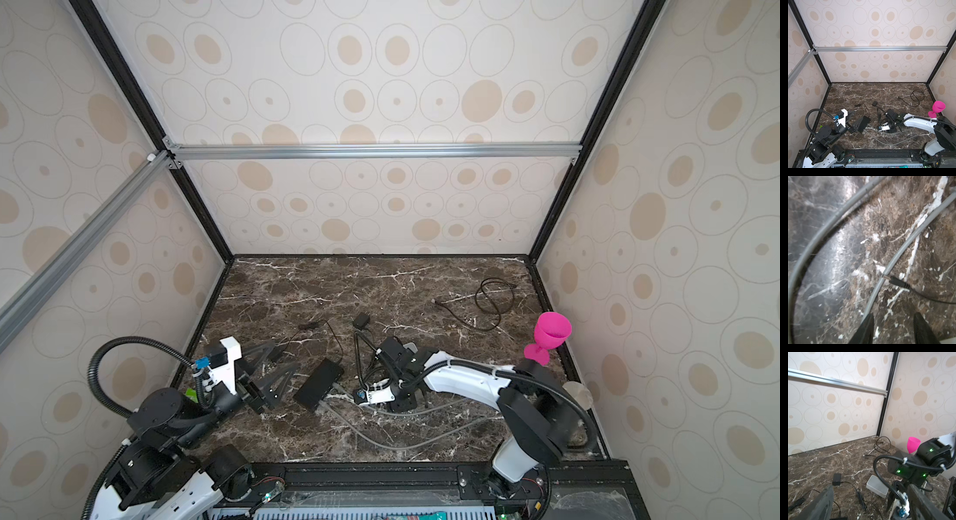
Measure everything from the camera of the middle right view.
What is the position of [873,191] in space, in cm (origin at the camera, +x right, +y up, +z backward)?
(0.2, 6.7, -10.9)

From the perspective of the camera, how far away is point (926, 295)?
0.116 metres

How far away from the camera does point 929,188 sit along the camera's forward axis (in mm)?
102

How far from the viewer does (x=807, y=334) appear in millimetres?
136

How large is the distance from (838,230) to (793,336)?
0.409ft

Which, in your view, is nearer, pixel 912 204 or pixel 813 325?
pixel 912 204

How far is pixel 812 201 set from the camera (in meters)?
0.118

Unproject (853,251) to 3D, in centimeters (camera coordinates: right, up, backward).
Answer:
(-1.9, 0.9, -11.9)

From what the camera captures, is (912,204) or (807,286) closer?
(912,204)

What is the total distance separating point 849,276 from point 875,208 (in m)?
0.076

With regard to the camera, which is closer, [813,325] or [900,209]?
[900,209]

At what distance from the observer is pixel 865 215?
11.3 centimetres

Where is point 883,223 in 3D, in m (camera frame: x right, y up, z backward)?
(0.014, 0.037, -0.112)

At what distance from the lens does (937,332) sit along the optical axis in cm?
12.1

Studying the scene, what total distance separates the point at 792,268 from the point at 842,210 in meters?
0.079

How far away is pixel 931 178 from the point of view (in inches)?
3.96

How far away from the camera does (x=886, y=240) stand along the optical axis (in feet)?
0.373

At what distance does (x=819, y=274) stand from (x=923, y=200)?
5.46 inches

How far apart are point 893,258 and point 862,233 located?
43 millimetres

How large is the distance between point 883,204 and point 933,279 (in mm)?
102

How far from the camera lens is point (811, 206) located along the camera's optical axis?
11.8 cm
